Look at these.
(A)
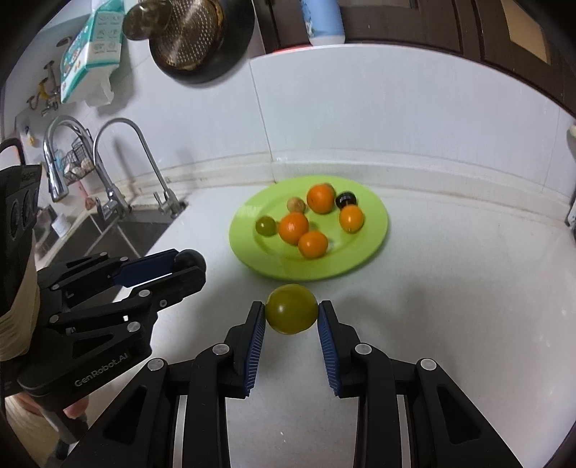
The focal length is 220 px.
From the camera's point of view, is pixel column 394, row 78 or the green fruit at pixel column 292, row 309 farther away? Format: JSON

{"result": "pixel column 394, row 78"}

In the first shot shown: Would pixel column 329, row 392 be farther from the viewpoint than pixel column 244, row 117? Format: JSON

{"result": false}

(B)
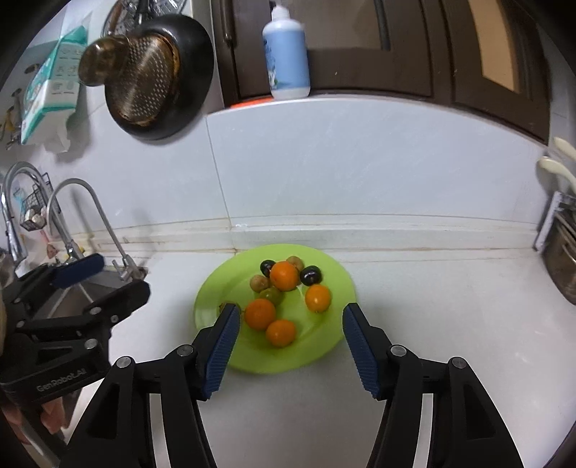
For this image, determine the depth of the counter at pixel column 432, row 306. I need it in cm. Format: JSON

{"result_cm": 25.7}

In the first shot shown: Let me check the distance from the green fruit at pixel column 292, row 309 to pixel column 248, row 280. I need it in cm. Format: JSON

{"result_cm": 15.8}

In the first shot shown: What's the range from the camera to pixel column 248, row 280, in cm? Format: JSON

{"result_cm": 25.9}

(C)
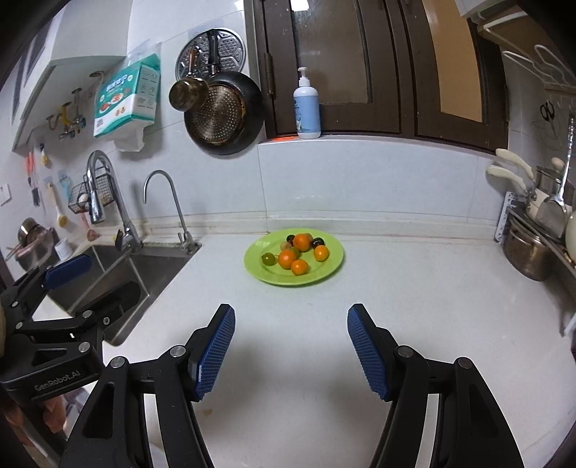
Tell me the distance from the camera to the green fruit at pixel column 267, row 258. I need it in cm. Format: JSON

{"result_cm": 47.0}

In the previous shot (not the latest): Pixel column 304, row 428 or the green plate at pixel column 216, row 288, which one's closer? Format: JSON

{"result": "pixel column 304, row 428"}

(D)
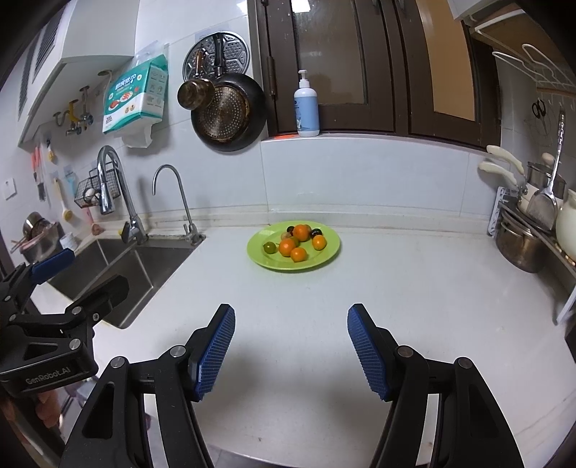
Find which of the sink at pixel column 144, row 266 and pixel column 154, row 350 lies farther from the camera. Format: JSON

{"result": "sink at pixel column 144, row 266"}

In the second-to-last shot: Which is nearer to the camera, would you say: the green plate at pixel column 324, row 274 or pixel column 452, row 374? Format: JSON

{"result": "pixel column 452, row 374"}

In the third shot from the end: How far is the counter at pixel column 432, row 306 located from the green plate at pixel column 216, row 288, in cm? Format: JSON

{"result_cm": 31.3}

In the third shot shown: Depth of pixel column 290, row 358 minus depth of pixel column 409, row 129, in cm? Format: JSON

{"result_cm": -17.2}

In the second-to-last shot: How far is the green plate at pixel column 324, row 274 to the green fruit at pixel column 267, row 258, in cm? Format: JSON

{"result_cm": 12.8}

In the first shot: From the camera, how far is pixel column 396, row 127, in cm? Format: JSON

{"result_cm": 28.4}

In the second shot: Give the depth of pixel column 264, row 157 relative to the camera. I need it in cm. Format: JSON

{"result_cm": 30.7}

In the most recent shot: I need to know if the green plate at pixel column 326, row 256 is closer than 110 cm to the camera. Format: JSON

{"result": true}

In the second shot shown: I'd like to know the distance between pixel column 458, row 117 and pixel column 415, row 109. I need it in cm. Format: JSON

{"result_cm": 7.6}

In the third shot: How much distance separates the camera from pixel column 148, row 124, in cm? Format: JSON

{"result_cm": 45.2}

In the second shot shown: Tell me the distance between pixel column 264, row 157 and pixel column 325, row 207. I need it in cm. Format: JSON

{"result_cm": 12.4}

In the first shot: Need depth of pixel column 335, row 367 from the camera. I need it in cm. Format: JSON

{"result_cm": 7.0}

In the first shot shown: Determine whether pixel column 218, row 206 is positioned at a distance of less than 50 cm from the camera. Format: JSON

{"result": true}

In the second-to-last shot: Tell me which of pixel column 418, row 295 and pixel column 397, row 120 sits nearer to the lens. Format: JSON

{"result": "pixel column 418, row 295"}

